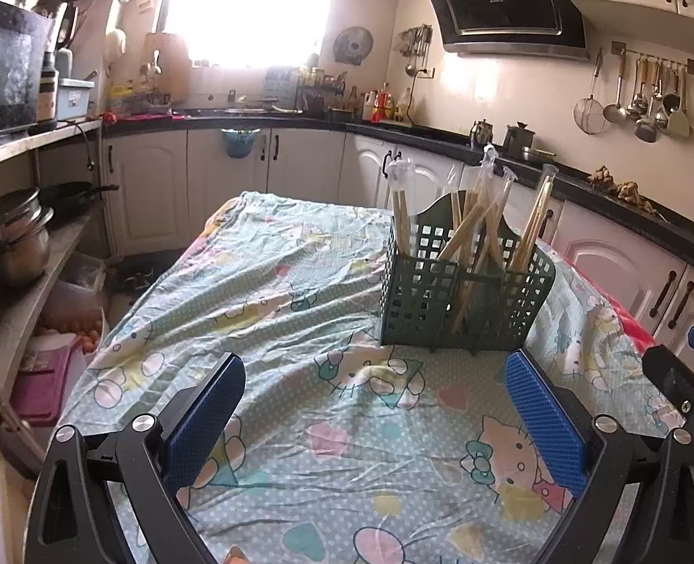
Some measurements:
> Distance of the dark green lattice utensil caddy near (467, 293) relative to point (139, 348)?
approximately 13.5 inches
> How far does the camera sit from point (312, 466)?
approximately 8.1 inches
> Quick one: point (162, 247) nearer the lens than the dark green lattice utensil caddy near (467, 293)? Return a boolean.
false
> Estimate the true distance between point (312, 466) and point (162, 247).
approximately 60.6 inches
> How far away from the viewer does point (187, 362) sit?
approximately 10.9 inches
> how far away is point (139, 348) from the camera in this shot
approximately 10.9 inches
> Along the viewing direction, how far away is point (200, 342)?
approximately 12.0 inches
